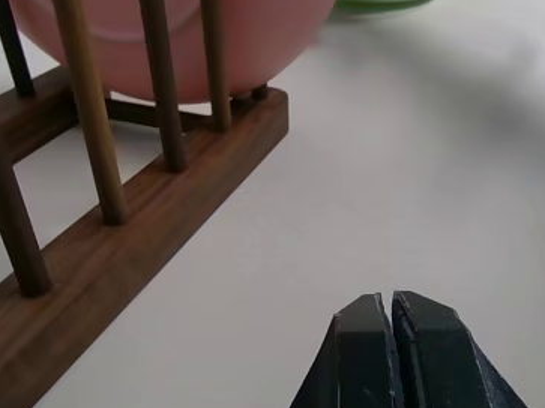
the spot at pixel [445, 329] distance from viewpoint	7.8 cm
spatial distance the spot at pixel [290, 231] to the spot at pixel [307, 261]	2.0 cm
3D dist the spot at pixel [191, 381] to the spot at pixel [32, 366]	4.1 cm
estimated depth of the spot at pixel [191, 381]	16.4 cm
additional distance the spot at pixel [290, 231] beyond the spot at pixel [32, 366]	6.7 cm
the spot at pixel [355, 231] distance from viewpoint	22.5 cm
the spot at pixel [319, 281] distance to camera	20.1 cm
